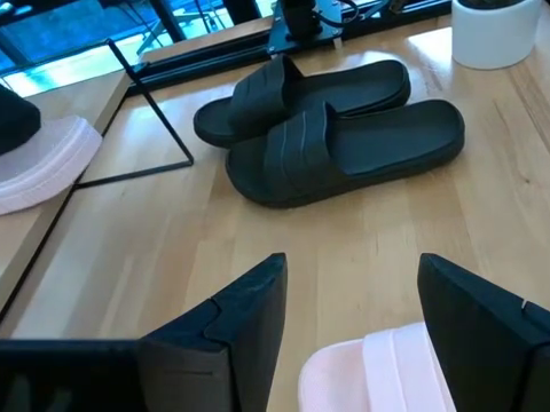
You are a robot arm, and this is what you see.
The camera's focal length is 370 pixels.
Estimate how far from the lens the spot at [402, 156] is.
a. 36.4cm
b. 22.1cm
a. 36.4cm
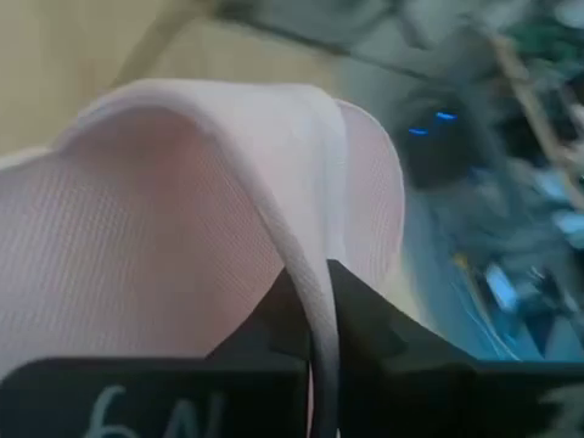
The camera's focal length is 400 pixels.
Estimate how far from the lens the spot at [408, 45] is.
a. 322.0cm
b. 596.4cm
a. 322.0cm
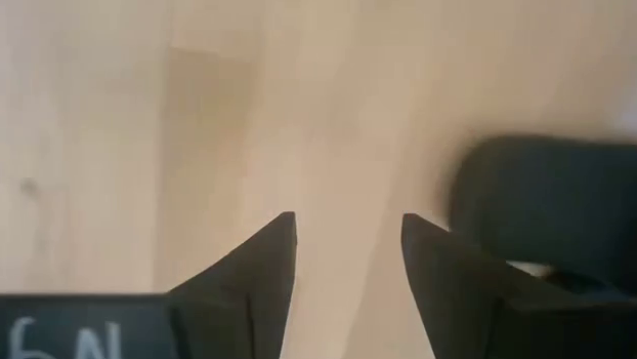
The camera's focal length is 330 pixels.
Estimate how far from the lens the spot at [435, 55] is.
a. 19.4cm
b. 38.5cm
a. 19.4cm
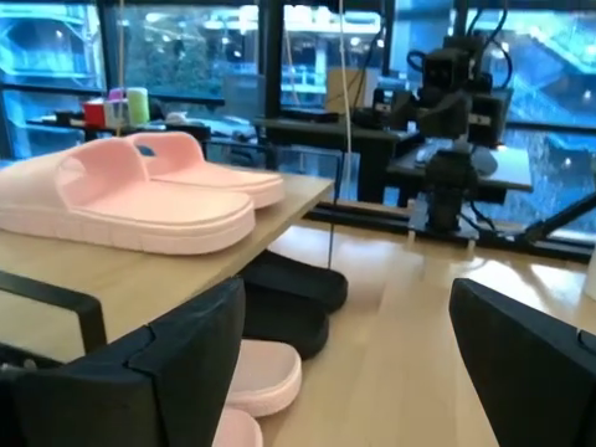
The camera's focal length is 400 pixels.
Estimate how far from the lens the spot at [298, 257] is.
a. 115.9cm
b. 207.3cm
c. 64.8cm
c. 64.8cm
